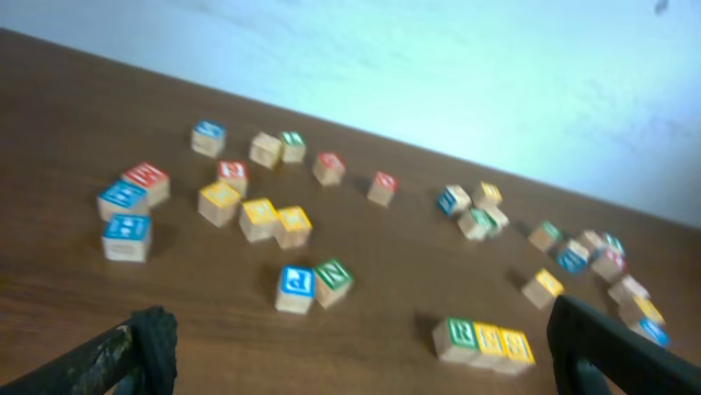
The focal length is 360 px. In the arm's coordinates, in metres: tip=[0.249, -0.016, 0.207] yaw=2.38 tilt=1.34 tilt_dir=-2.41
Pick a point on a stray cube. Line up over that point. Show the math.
Stray cube: pixel (127, 229)
Going straight down, the gripper lands: below the picture
Gap right in the picture ≈ -0.145 m
Gap up in the picture ≈ 0.169 m
Picture right, in the arm's axes = (cos(yaw), sin(yaw)) = (cos(2.38), sin(2.38)) = (-0.724, 0.690)
Picture up, in the arm's axes = (-sin(yaw), cos(yaw)) = (-0.690, -0.724)
Move = gap right × picture right + gap up × picture up = -0.145 × (-0.724, 0.690) + 0.169 × (-0.690, -0.724) = (-0.012, -0.222) m
New position = tip + move = (0.249, -0.016) + (-0.012, -0.222) = (0.237, -0.238) m
Length of the move = √((-0.012)² + (-0.222)²) = 0.222 m
Lined up before the move (within 0.02 m)? 0.222 ≥ 0.02, so no
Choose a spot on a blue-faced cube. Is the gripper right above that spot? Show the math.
Blue-faced cube: pixel (123, 199)
Going straight down, the gripper lands: below the picture
Gap right in the picture ≈ -0.164 m
Gap up in the picture ≈ 0.204 m
Picture right, in the arm's axes = (cos(yaw), sin(yaw)) = (cos(2.38), sin(2.38)) = (-0.724, 0.690)
Picture up, in the arm's axes = (-sin(yaw), cos(yaw)) = (-0.690, -0.724)
Move = gap right × picture right + gap up × picture up = -0.164 × (-0.724, 0.690) + 0.204 × (-0.690, -0.724) = (-0.022, -0.261) m
New position = tip + move = (0.249, -0.016) + (-0.022, -0.261) = (0.227, -0.277) m
Length of the move = √((-0.022)² + (-0.261)²) = 0.262 m
Lined up (within 0.02 m)? 0.262 ≥ 0.02, so no
